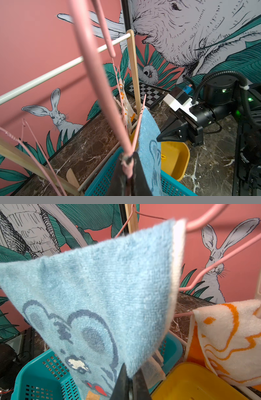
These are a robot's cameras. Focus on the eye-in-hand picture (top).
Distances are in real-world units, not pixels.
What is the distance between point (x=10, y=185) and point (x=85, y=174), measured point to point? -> 34.9 centimetres
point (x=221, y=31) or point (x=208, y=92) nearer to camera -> point (x=208, y=92)
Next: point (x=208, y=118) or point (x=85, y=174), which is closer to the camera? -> point (x=208, y=118)
